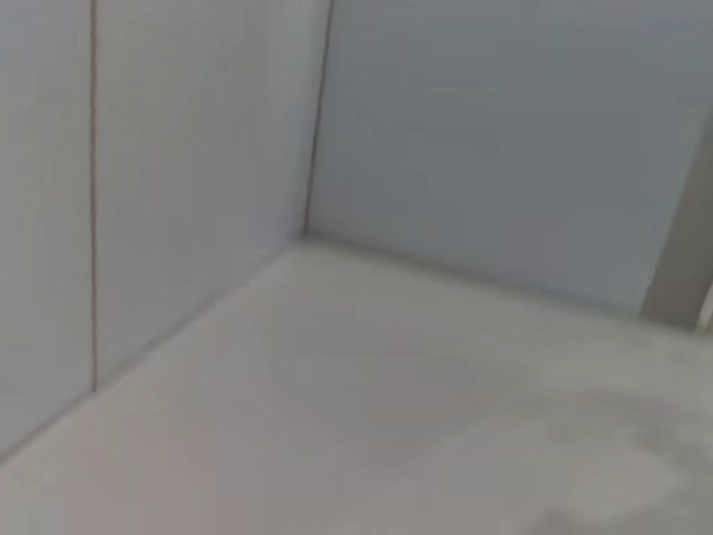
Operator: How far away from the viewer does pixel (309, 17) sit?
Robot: 63.1 cm.
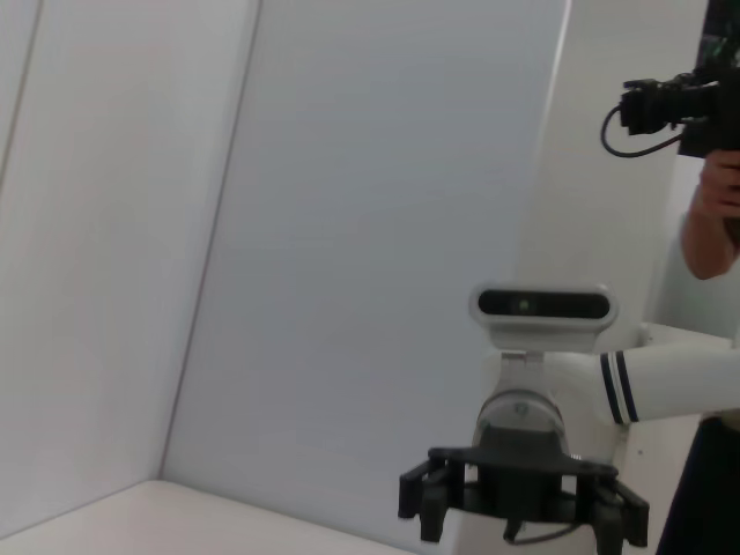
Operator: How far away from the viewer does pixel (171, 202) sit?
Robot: 77.5 cm.
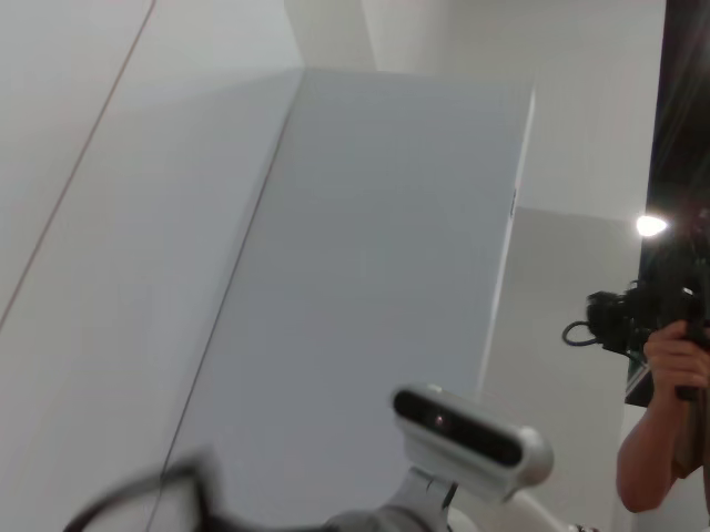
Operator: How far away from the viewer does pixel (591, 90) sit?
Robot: 200.7 cm.
